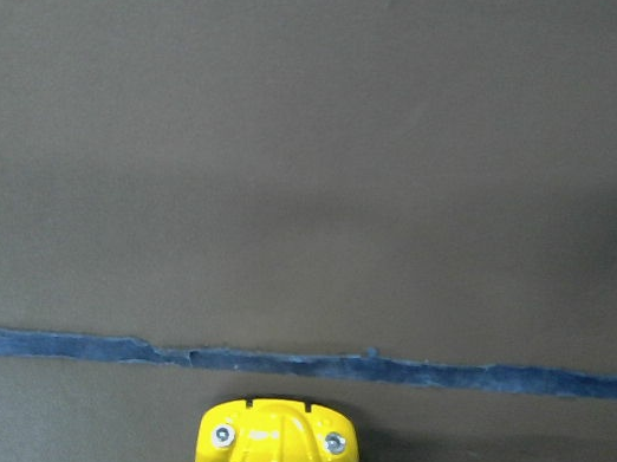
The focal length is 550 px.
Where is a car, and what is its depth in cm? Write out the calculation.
Position in the image: (275, 446)
Edge pixels: (196, 437), (356, 437)
Size in pixels = 356 − 196 = 160 px
Physical size ≈ 4.6 cm
Distance = focal length × physical size ÷ size in pixels = 550 × 4.6 ÷ 160 = 15.8 cm
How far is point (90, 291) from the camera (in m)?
0.164
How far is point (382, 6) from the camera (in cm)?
13.8
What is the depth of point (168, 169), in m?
0.152
